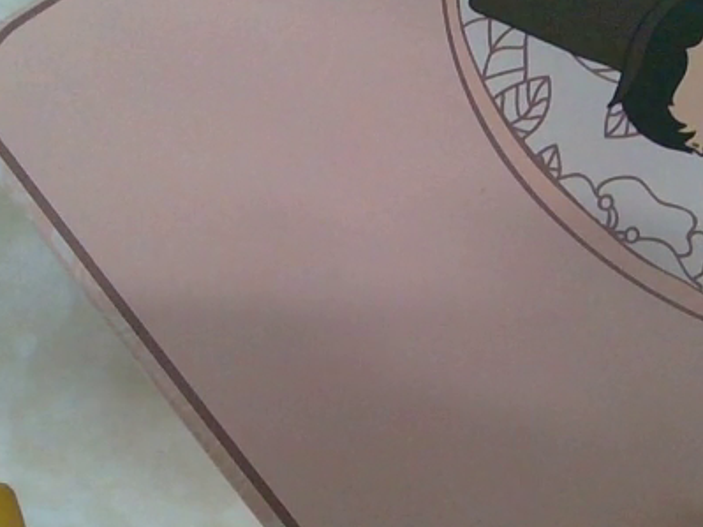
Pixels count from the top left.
Check: the surface at <133, 198> nearer than 20 cm to camera? -> yes
closer one? the surface at <141, 344> / the surface at <127, 445>
Answer in a sentence. -> That would be the surface at <141, 344>.
From the camera, how far is the surface at <23, 462>? Answer in a sentence. -> It's roughly 17.3 cm from the lens.
Which sits in front relative to the camera, the surface at <143, 490> or the surface at <244, 251>? Tell me briefly. -> The surface at <244, 251>, it seems.
